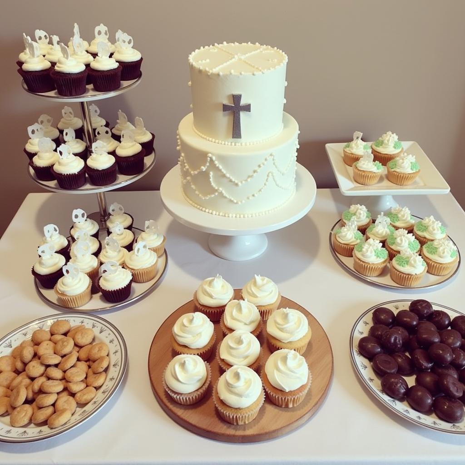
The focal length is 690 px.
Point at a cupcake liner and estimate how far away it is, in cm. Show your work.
Position in the image: (237, 412)
Endpoints: (215, 406), (258, 412)
Size in pixels = sqrt((258 - 215)^2 + (412 - 406)^2) = 43 px
True size: about 6.2 cm
Depth = focal length * true size / size in pixels = 690 * 6.2 / 43 = 99.5 cm
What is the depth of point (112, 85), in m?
1.180
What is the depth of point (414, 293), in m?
1.192
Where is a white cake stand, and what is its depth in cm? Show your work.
Position in the image: (238, 229)
Endpoints: (171, 215), (309, 210)
Size in pixels = sqrt((309 - 171)^2 + (215 - 210)^2) = 138 px
True size: about 24.3 cm
Depth = focal length * true size / size in pixels = 690 * 24.3 / 138 = 121.5 cm
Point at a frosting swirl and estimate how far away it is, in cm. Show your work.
Position in the image: (287, 370)
Endpoints: (267, 360), (307, 381)
Size in pixels = sqrt((307 - 267)^2 + (381 - 360)^2) = 45 px
True size: about 6.5 cm
Depth = focal length * true size / size in pixels = 690 * 6.5 / 45 = 99.7 cm
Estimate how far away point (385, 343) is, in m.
1.061
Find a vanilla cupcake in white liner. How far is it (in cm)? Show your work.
Position in the image: (238, 395)
Endpoints: (235, 424), (241, 366)
Size in pixels = sqrt((241 - 235)^2 + (424 - 366)^2) = 58 px
True size: about 8.2 cm
Depth = focal length * true size / size in pixels = 690 * 8.2 / 58 = 97.6 cm
